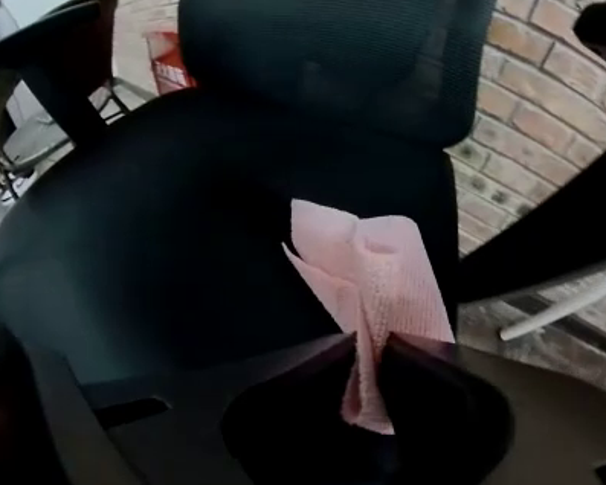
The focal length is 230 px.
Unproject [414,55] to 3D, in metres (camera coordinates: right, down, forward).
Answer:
(0.117, -0.220, 0.196)

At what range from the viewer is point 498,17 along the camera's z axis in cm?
17.7

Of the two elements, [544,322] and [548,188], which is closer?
[548,188]

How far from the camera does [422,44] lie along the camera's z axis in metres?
0.182

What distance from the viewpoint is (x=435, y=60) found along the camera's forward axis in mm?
185

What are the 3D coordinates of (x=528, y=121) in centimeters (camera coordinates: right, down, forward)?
(39.4, -21.8, 24.9)

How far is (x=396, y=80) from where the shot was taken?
232 millimetres

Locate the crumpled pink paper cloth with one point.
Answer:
(373, 267)

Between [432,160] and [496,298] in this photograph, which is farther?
[432,160]

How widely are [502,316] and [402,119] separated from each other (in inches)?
27.24

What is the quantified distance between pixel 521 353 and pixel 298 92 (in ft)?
2.931

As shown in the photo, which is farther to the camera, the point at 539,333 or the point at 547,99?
the point at 539,333

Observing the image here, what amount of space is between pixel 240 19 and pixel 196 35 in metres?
0.095

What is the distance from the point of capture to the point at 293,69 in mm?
290

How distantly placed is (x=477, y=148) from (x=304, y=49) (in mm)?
381

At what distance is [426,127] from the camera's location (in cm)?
26.2

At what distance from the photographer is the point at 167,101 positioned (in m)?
0.350

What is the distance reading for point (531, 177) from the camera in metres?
0.307
